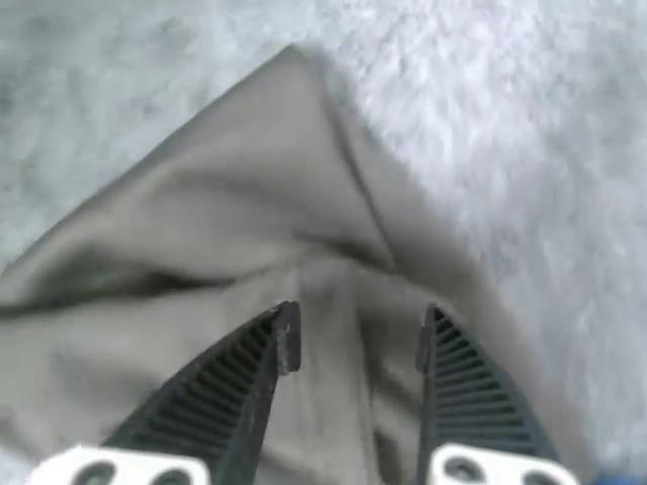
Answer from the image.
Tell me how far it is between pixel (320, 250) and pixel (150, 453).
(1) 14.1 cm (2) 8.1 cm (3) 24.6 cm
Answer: 2
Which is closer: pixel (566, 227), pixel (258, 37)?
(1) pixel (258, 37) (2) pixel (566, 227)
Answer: 1
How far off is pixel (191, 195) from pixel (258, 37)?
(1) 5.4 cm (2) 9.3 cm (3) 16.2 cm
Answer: 1
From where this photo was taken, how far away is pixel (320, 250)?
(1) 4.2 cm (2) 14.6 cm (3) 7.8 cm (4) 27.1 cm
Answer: 2
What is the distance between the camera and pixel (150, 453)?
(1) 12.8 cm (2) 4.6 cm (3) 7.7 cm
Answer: 3
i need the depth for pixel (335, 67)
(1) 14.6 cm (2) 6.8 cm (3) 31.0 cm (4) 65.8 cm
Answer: 1
